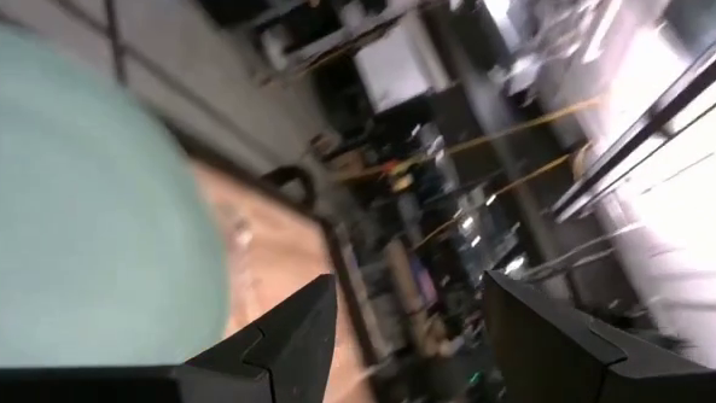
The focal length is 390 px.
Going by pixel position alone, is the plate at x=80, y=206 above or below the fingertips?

above

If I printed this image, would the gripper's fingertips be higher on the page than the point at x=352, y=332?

yes

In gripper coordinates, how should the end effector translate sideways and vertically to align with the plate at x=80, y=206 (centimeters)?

21.7 left, 2.8 down

